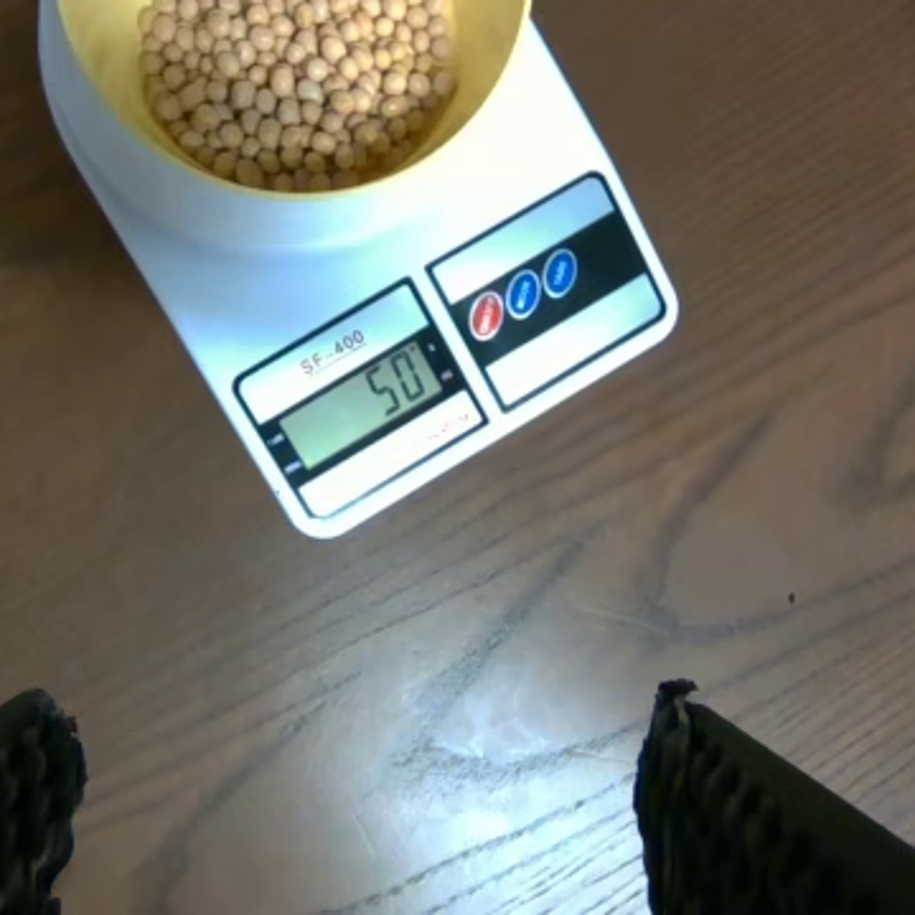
Relative to the hand, does the scale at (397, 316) fall on the left or right?
=> right
What's the left-right separation from the fingertips to the display? Report lengths in inches.
=> right: 0.3
I need the approach-axis distance from the fingertips to the display. Report lengths in inches.
=> 7.2
How far forward until the jaws are level with the scale? Report lengths in inches.
=> 7.5
